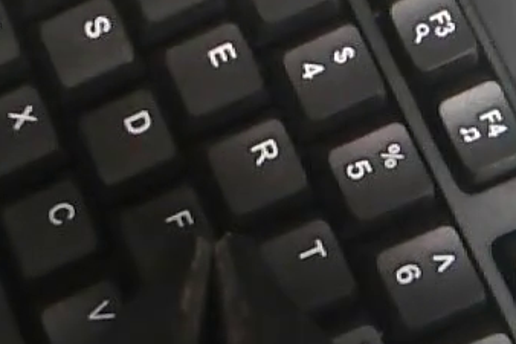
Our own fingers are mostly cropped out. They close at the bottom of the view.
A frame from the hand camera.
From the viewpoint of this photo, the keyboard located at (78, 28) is 14 cm away.
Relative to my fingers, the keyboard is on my left.
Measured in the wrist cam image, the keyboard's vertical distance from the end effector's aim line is 4 cm up.
